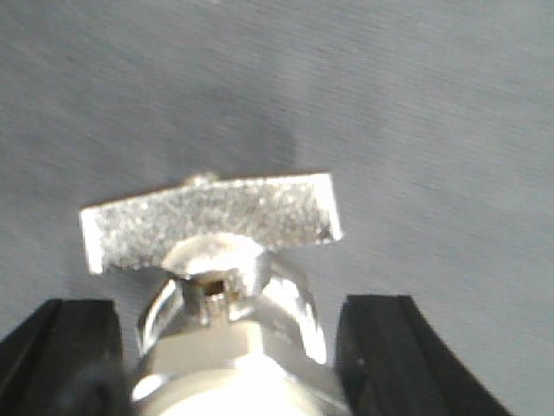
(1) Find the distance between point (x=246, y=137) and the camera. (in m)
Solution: 0.161 m.
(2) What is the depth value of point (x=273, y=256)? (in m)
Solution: 0.138 m.
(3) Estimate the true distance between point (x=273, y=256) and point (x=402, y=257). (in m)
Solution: 0.050 m.
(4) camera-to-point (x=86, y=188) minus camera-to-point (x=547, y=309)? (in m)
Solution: -0.029 m.
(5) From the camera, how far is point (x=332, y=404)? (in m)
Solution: 0.090 m.
